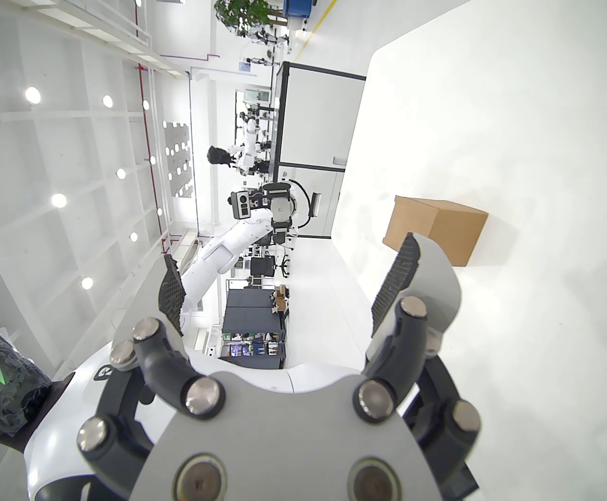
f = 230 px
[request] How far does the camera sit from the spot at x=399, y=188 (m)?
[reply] 0.490
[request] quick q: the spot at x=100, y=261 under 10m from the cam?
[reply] Yep.
